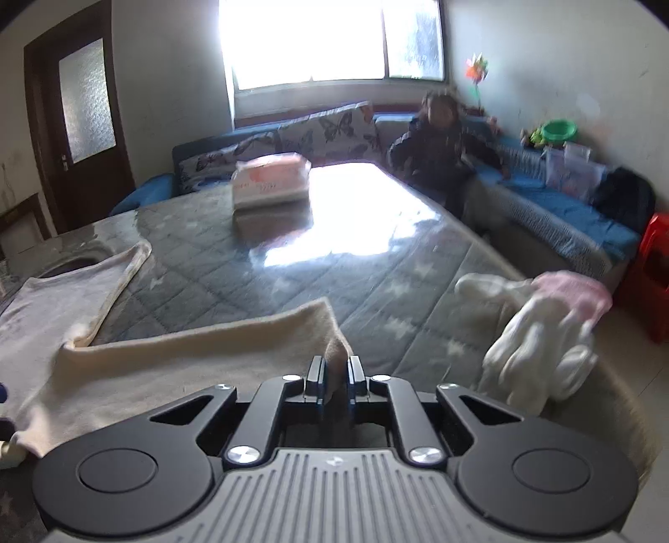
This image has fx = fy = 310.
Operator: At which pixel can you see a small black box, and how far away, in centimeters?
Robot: not in the image
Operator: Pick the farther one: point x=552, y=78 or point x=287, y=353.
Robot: point x=552, y=78
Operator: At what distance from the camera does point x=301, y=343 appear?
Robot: approximately 19.4 centimetres
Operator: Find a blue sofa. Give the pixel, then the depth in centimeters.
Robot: x=577, y=216, 113.7 centimetres
